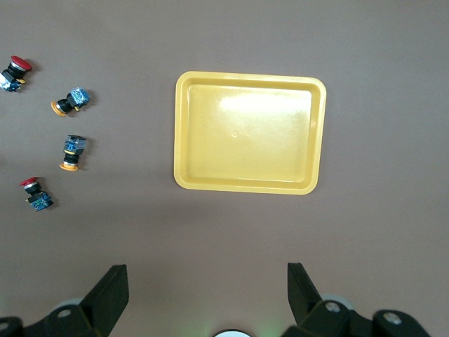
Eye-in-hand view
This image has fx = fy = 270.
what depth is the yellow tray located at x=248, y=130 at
Depth: 25.2 in.
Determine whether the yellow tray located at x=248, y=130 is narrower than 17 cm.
no
